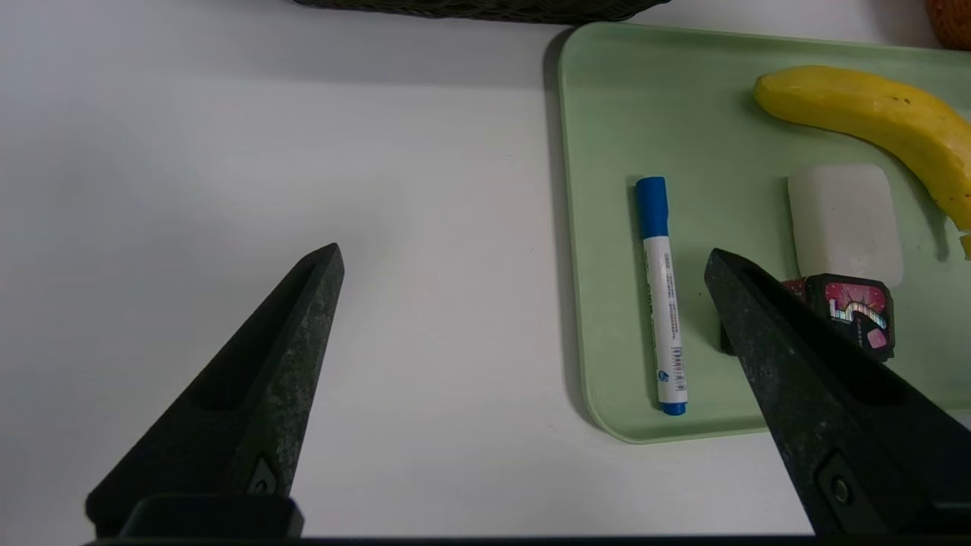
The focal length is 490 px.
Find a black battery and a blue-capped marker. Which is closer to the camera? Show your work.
Black battery: at (854, 310), depth: about 23.8 cm
Blue-capped marker: at (661, 296), depth: about 29.4 cm
Comparison: 23.8 < 29.4
Closer: black battery
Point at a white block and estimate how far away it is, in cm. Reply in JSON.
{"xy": [842, 219], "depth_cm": 31.0}
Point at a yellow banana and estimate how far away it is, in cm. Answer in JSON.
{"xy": [872, 120], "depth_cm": 32.8}
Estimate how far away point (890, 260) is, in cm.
31.2
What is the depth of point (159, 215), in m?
0.265
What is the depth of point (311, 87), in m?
0.292
